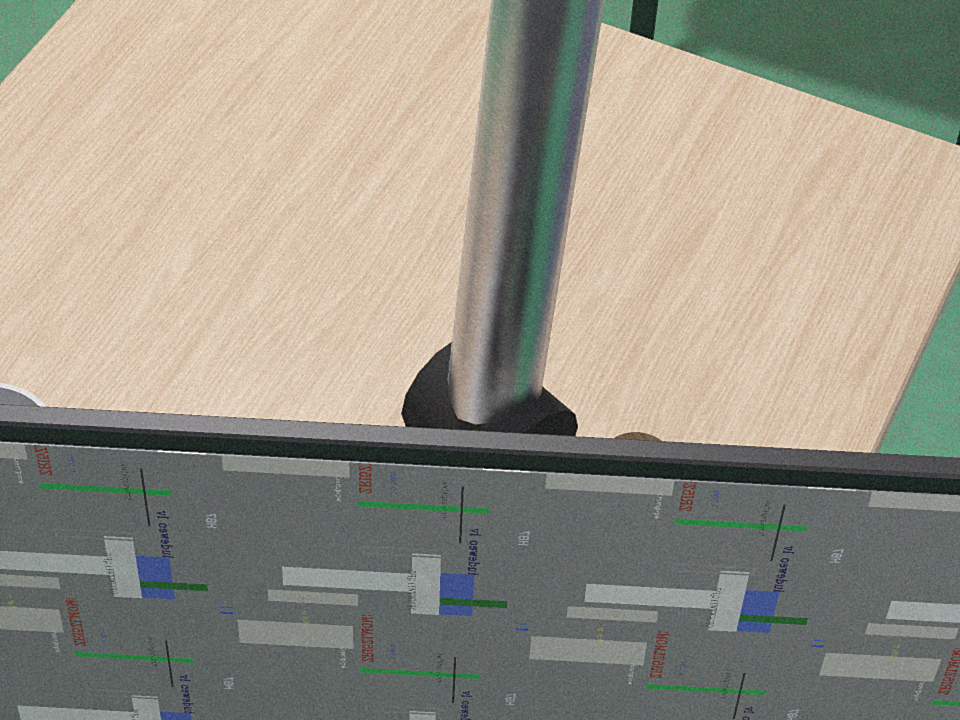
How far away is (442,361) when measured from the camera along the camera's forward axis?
1.07m

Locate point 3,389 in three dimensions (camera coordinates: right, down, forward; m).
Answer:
(-0.258, 0.016, 1.201)

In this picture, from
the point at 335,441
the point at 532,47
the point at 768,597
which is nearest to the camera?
the point at 335,441

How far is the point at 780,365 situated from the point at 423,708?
60.5cm

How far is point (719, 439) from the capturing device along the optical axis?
1293mm

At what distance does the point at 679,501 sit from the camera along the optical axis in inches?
26.35

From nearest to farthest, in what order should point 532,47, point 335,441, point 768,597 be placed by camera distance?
point 335,441, point 768,597, point 532,47

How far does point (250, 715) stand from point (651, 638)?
15.0 centimetres

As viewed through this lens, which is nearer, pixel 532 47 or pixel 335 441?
pixel 335 441

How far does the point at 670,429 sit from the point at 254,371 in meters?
0.25

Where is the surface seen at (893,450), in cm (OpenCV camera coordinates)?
(41.4, 9.1, 222.3)

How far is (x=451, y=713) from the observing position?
2.534 ft

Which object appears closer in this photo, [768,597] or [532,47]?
[768,597]

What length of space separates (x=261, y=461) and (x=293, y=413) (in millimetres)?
633

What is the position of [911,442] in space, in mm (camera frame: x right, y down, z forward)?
(434, 83, 2230)

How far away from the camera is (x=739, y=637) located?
0.73 m

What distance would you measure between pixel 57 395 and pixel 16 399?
9.5 cm

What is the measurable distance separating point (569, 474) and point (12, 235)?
2.590 ft

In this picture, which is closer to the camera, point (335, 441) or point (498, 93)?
point (335, 441)

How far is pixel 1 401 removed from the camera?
3.960 ft

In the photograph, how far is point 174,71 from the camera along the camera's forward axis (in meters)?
1.47

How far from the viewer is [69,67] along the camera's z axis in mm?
1472

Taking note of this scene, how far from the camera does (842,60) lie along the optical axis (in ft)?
8.47
